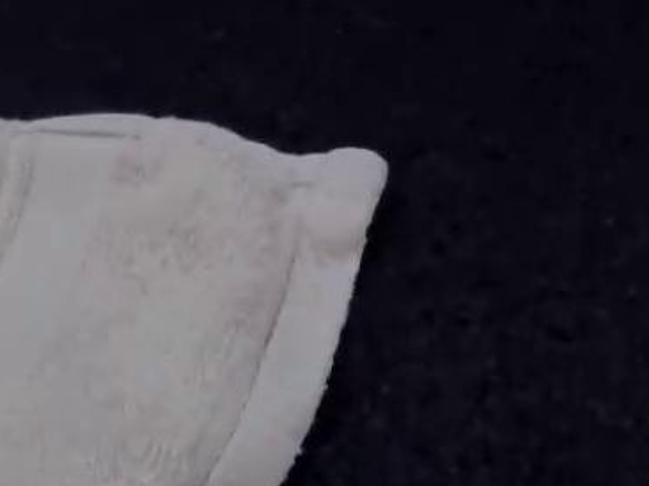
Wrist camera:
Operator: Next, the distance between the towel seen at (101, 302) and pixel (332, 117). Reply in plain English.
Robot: Just about 6.4cm.
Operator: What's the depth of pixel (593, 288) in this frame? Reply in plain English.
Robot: Its depth is about 18.7cm.
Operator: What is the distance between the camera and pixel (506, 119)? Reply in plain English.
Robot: Maybe 20.8cm.
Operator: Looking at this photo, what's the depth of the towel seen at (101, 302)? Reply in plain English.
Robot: 19.2cm or so.
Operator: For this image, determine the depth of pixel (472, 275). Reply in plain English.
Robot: Somewhere near 19.1cm.
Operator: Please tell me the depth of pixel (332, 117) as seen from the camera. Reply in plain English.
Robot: 21.3cm or so.
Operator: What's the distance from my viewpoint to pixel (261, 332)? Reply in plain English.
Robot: 18.4cm, roughly.
